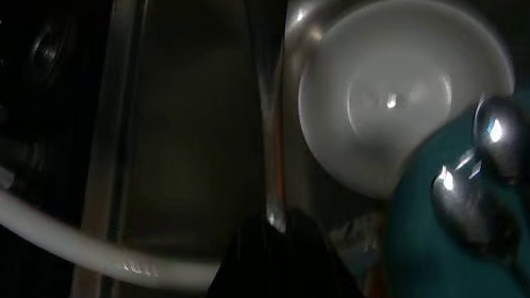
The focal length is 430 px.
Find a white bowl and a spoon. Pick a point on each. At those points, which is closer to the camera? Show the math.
White bowl: pixel (403, 63), depth: about 36.5 cm
Spoon: pixel (479, 221), depth: about 25.4 cm
Comparison: 25.4 < 36.5
Closer to the camera: spoon
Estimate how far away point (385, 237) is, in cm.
29.2
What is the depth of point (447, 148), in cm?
28.2
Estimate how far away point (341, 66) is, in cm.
38.3
